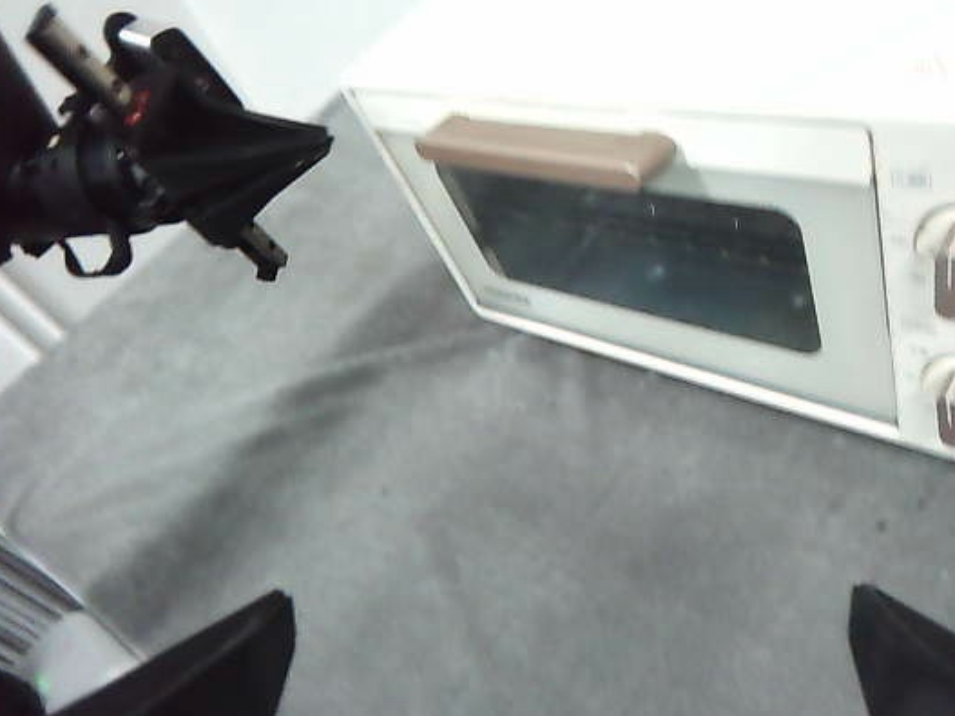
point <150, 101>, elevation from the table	23.8 centimeters
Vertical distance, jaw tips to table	26.0 centimeters
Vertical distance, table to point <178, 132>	22.0 centimeters
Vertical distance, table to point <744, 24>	20.4 centimeters
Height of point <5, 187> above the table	22.9 centimeters
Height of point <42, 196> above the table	21.8 centimeters
